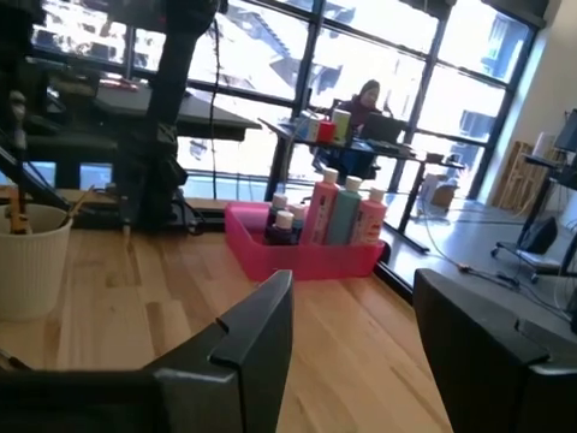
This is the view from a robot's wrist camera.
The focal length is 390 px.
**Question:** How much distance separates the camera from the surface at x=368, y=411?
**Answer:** 1.3 feet

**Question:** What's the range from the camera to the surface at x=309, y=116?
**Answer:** 8.1 feet

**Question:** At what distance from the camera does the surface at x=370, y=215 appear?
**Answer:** 2.2 feet

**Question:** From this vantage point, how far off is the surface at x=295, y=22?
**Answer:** 11.7 feet

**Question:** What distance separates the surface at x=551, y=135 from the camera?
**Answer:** 10.3 feet

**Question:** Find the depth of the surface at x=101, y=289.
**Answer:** 1.7 feet

